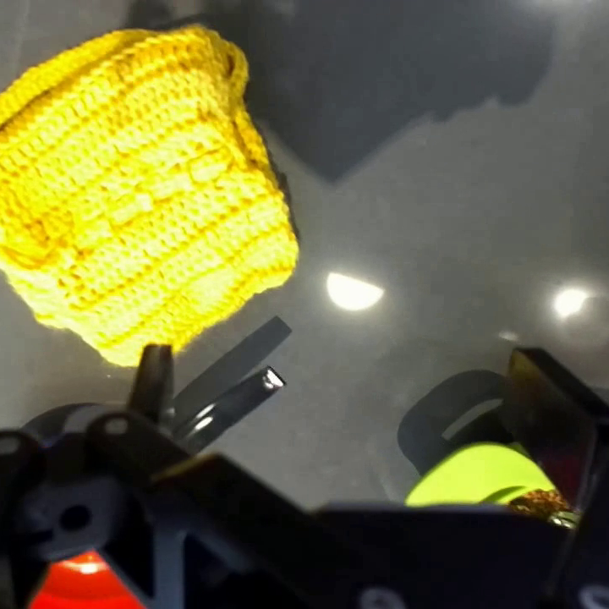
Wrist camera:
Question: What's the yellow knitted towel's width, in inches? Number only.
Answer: 6.3

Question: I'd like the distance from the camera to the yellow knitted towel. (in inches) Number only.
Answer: 13.4

